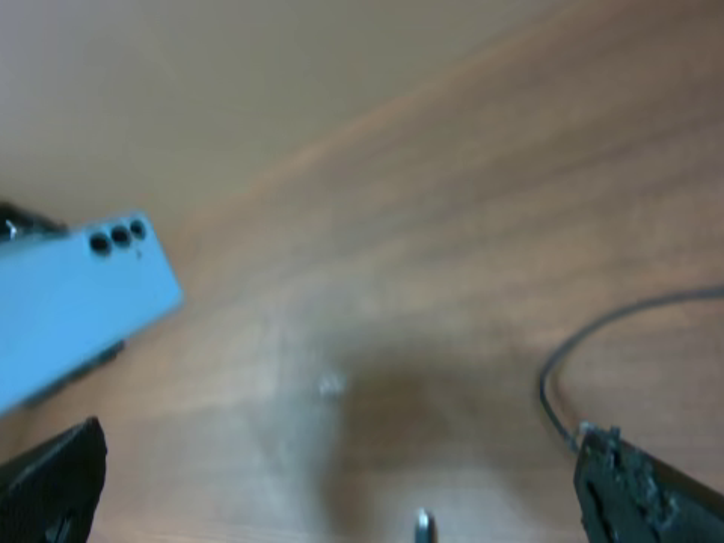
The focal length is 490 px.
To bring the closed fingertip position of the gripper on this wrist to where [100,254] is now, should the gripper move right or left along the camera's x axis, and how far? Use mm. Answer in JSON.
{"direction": "left", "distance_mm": 153}

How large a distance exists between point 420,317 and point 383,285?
6.3 centimetres

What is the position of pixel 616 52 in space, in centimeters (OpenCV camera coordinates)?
(23.4, -20.3, 45.7)

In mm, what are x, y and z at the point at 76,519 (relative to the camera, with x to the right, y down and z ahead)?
(-50, 43, 83)

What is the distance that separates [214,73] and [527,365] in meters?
0.53

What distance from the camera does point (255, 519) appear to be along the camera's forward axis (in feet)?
1.45

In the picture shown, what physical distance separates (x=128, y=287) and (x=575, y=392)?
0.30 meters

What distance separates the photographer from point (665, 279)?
13.16 inches

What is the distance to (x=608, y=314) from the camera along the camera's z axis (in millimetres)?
345

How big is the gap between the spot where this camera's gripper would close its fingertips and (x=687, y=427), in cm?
27.7

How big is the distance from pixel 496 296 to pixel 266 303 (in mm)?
297

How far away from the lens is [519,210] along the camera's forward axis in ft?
1.43

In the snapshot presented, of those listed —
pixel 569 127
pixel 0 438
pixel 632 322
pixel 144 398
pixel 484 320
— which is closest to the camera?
pixel 632 322

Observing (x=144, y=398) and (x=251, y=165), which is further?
(x=251, y=165)

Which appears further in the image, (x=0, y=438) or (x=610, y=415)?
(x=0, y=438)

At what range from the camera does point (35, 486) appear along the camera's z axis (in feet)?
0.23

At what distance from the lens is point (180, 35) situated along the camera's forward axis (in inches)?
23.12

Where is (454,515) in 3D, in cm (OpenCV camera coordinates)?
(6.4, 16.9, 34.1)

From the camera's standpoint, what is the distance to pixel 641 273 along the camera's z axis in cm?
34.6

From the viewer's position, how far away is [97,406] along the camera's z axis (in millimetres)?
733

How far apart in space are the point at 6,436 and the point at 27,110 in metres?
0.61

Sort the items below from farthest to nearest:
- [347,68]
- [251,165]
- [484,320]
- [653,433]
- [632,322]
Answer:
[251,165]
[347,68]
[484,320]
[632,322]
[653,433]

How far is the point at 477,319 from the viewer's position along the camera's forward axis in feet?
1.34

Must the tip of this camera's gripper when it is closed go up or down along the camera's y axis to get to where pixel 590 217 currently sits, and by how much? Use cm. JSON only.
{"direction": "up", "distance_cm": 7.7}

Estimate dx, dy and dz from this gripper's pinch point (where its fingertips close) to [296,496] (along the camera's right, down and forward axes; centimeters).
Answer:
(-5.4, 16.4, 33.4)

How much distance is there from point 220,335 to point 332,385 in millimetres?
218
